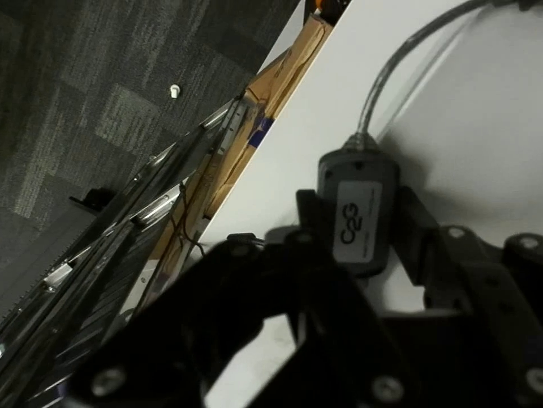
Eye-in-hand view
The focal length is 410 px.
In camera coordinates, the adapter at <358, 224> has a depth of 0.16 meters.
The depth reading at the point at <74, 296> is 0.60 meters.
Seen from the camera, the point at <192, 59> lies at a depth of 1.50 meters.
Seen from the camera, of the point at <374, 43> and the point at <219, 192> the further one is the point at <219, 192>.
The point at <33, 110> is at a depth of 1.62 meters.
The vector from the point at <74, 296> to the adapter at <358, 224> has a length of 0.55 meters.
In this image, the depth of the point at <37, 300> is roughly 0.79 meters.
